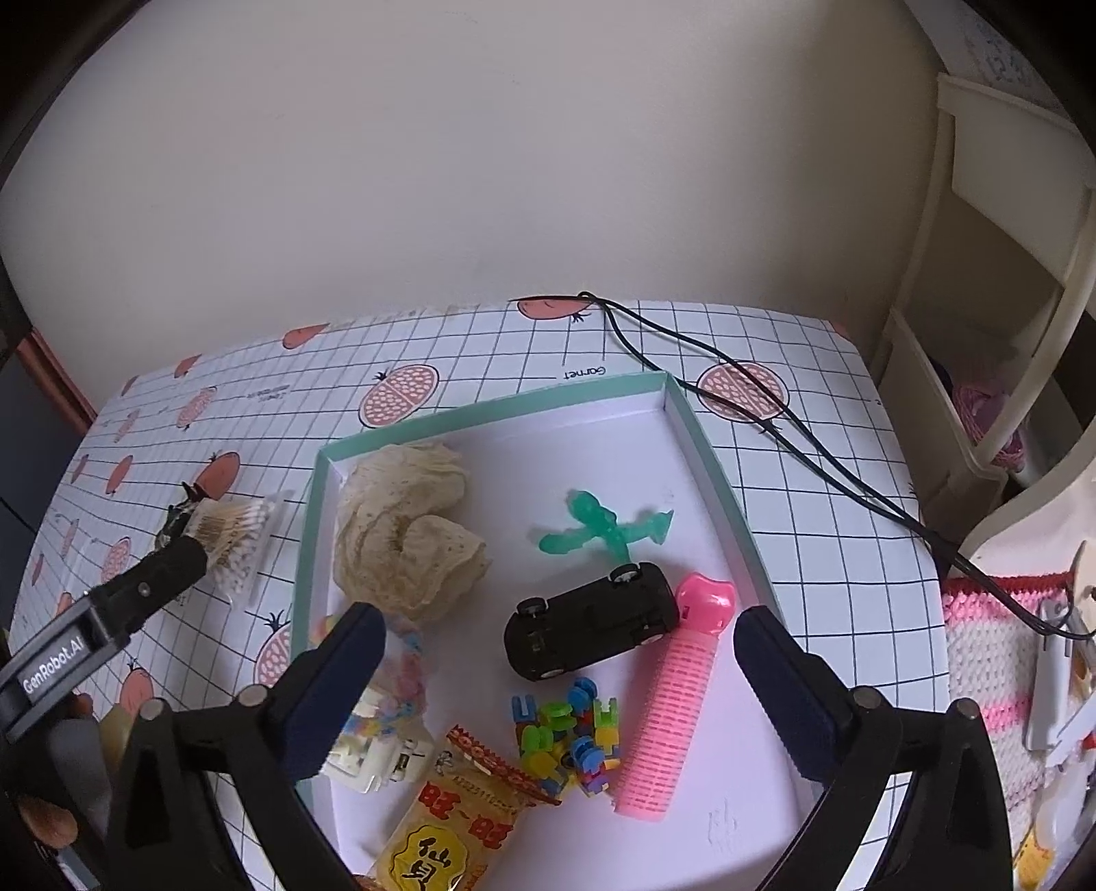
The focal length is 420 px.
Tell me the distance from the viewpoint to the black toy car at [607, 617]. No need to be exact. Roughly 16 centimeters.
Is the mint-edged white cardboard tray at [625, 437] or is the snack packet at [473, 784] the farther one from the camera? It would be the mint-edged white cardboard tray.
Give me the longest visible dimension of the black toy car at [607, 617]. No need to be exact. It measures roughly 7 centimeters.
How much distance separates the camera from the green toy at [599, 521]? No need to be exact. 21 centimeters, roughly.
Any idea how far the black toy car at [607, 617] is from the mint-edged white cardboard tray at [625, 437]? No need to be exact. Approximately 12 centimeters.
